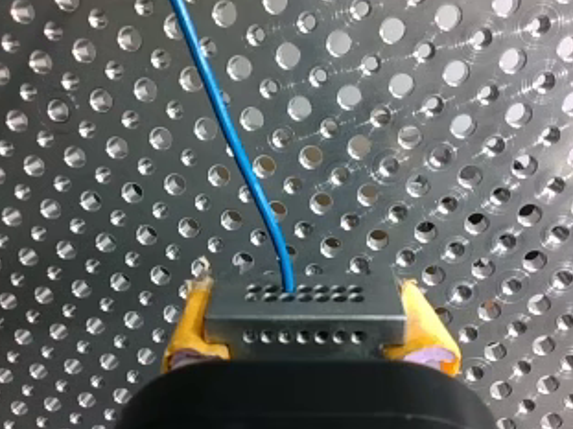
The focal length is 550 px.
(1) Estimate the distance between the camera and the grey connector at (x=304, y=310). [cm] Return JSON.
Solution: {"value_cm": 11.2}
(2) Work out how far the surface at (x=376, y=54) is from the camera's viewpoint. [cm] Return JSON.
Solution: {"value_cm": 21.0}
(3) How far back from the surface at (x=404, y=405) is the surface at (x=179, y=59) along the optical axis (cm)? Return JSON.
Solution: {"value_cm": 14.9}
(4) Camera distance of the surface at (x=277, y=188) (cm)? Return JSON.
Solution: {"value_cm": 23.2}
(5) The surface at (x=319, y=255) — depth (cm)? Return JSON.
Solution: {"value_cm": 23.9}
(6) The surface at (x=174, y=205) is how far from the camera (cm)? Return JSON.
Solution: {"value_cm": 24.2}
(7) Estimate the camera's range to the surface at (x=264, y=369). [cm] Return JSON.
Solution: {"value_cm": 7.9}
